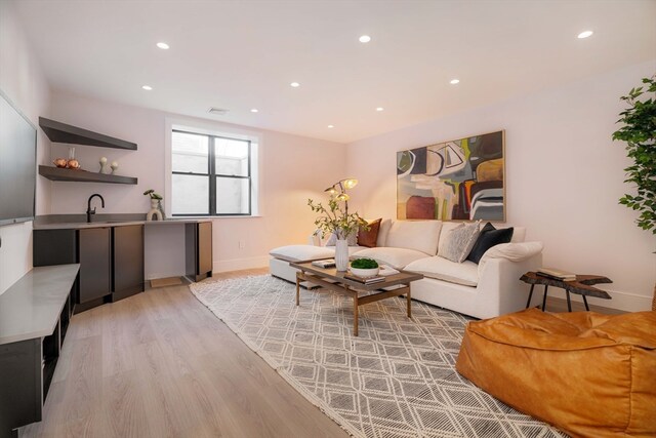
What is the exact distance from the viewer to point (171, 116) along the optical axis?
4523 millimetres

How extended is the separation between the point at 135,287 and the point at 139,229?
74 cm

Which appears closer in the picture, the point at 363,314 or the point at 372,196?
the point at 363,314

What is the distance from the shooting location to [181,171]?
4867mm

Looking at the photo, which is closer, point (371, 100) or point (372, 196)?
point (371, 100)

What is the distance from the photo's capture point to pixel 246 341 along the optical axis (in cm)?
237

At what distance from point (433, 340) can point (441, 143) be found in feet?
11.0

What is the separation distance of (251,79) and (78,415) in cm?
322

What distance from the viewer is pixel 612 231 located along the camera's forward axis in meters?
3.18

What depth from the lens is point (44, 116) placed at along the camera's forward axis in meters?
3.30

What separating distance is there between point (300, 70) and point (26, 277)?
10.0 ft

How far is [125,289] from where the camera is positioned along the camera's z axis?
11.6 feet

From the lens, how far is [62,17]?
2311 millimetres

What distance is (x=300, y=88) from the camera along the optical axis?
3615mm

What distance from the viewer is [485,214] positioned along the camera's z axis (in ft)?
13.7

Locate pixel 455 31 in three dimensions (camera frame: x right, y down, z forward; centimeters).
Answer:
(106, -157, 246)

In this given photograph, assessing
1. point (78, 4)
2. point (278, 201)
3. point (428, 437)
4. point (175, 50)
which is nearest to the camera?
point (428, 437)

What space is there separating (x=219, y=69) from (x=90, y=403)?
3.00m

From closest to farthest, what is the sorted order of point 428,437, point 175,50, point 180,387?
point 428,437
point 180,387
point 175,50

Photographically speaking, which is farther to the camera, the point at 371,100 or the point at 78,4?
the point at 371,100

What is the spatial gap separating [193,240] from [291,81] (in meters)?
2.64

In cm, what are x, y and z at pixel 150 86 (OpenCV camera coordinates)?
(-214, -159, 356)

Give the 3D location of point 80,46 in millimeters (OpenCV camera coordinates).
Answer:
(-2266, -1576, 2703)
